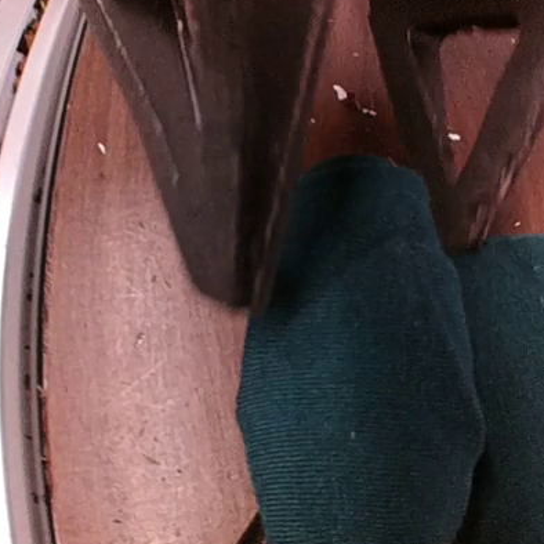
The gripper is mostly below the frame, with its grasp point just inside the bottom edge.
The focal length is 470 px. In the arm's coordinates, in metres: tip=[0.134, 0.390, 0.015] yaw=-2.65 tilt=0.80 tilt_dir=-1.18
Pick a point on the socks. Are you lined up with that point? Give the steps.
Socks: at (361, 388)
Going straight down, the gripper lands at: (346, 526)
Error right in the picture: about -0.001 m
Error up in the picture: about 0.026 m
Picture right, in the arm's axes = (cos(yaw), sin(yaw)) = (cos(-2.65), sin(-2.65)) = (-0.882, -0.472)
Picture up, in the arm's axes = (-sin(yaw), cos(yaw)) = (0.472, -0.882)
Move = error right * picture right + error up * picture up = -0.001 * (-0.882, -0.472) + 0.026 * (0.472, -0.882) = (0.013, -0.022) m
Goal = tip + move = (0.134, 0.390) + (0.013, -0.022) = (0.147, 0.368) m
Distance to move = sqrt(0.013^2 + (-0.022)^2) = 0.026 m
Lined up (within 0.02 m)? 0.026 >= 0.02, so no
